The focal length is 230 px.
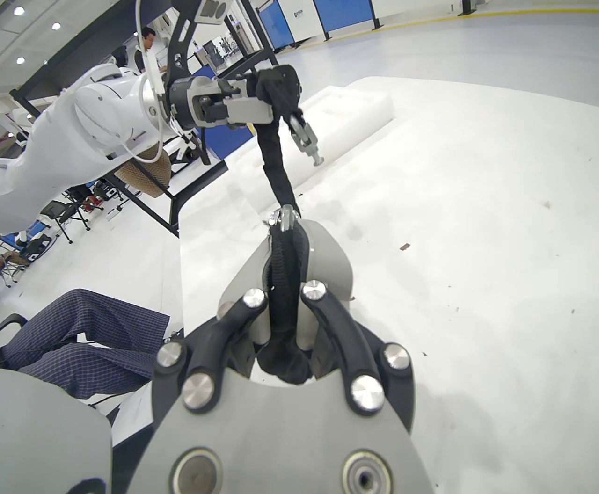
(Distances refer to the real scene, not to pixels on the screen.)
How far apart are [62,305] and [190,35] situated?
37.06 inches

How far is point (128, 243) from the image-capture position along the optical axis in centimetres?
197.2

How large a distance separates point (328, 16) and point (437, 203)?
4.49 meters

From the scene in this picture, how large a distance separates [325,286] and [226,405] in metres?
0.05

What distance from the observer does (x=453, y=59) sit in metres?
1.57

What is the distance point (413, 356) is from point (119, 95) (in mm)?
415

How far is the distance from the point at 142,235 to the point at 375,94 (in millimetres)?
2163

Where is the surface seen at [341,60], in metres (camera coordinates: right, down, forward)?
(0.688, -2.191, 2.675)

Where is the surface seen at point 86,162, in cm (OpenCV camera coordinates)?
(-27.9, -10.4, 30.3)

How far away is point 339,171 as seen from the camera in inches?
14.38

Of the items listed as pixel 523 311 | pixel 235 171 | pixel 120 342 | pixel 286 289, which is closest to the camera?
pixel 286 289

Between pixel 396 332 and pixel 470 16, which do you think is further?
pixel 470 16

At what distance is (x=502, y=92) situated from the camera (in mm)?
298

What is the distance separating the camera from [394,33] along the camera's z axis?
8.316ft

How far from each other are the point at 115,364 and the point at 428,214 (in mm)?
860

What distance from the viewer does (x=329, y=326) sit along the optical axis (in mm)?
74

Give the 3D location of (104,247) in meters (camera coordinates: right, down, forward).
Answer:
(-1.796, 0.106, 2.177)

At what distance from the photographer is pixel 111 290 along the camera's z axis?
1584 mm

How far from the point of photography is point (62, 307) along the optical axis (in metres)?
0.73

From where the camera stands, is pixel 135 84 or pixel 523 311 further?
pixel 135 84

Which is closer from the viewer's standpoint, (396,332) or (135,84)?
(396,332)

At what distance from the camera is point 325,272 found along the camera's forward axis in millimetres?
93

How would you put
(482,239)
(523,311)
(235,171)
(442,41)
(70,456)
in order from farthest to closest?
1. (442,41)
2. (235,171)
3. (70,456)
4. (482,239)
5. (523,311)
